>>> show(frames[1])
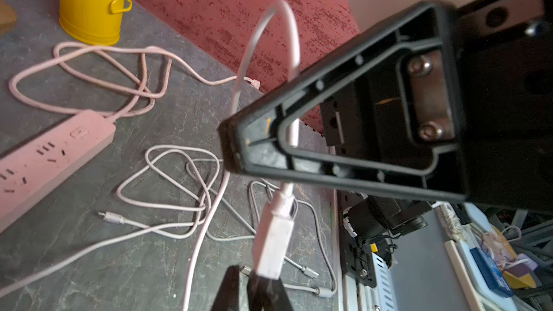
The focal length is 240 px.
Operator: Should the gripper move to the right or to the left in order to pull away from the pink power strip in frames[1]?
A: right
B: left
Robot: A
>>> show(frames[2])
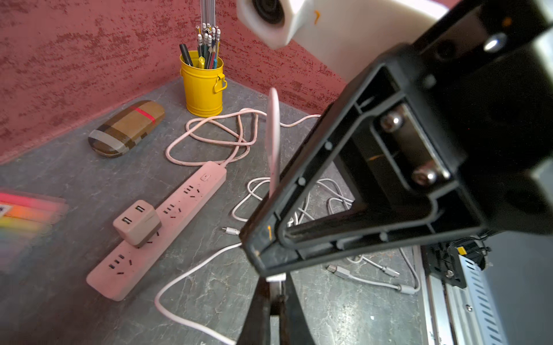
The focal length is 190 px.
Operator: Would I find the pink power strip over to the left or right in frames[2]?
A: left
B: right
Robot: A
